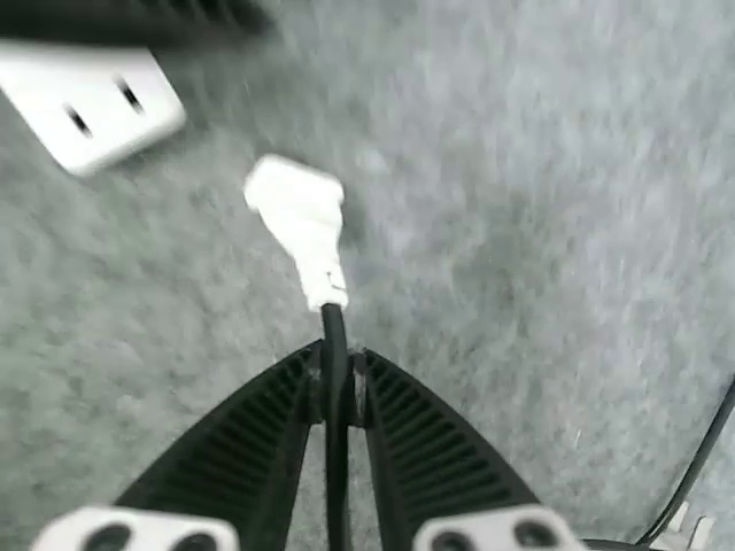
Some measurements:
<question>Of the surface at (151,37) and the surface at (153,332), which has the smaller depth?</question>
<answer>surface at (151,37)</answer>
<question>Farther one, the surface at (342,222) or the surface at (694,519)?</question>
<answer>surface at (694,519)</answer>
<question>I want to know how far the surface at (252,522) is from the surface at (342,222). I need it in centimeters. Leave out the unit.</question>
<answer>9.4</answer>
<question>quick check: the surface at (389,335) or the surface at (252,522) closer to cam?</question>
<answer>surface at (252,522)</answer>
<question>Give me the depth of the surface at (145,56). I need it in centimeters. Leave out the unit.</question>
<answer>11.4</answer>
<question>The surface at (145,56) and the surface at (151,37): distance in centimeters? Leave out the unit.</question>
<answer>0.5</answer>
<question>What distance separates the surface at (389,335) from the surface at (153,332) in centimeters? Leave out the unit.</question>
<answer>7.0</answer>
